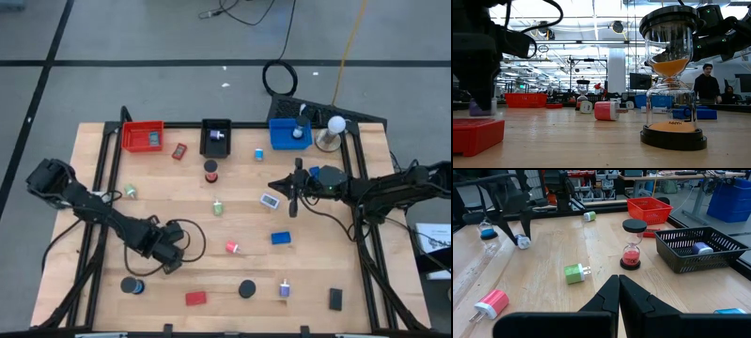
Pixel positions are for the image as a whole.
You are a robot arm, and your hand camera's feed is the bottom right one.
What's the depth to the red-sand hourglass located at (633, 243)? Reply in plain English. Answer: The red-sand hourglass located at (633, 243) has a depth from the camera of 12 inches.
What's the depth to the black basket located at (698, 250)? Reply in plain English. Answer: The black basket located at (698, 250) has a depth from the camera of 14 inches.
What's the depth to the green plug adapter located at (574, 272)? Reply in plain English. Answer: The green plug adapter located at (574, 272) has a depth from the camera of 11 inches.
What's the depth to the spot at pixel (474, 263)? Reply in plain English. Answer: The spot at pixel (474, 263) has a depth from the camera of 14 inches.
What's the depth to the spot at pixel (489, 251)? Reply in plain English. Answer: The spot at pixel (489, 251) has a depth from the camera of 16 inches.
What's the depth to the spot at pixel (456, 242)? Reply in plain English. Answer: The spot at pixel (456, 242) has a depth from the camera of 18 inches.
